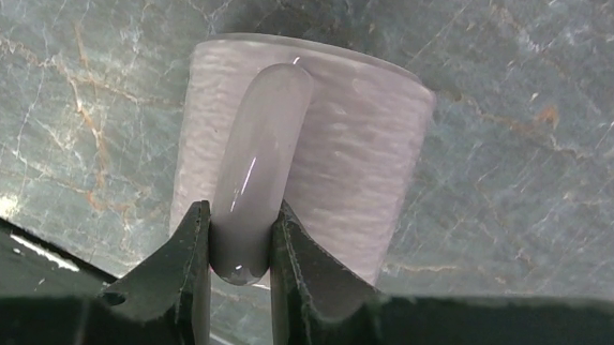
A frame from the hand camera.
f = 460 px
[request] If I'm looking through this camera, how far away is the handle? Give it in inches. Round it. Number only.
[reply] 5
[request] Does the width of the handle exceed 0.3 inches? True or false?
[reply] True
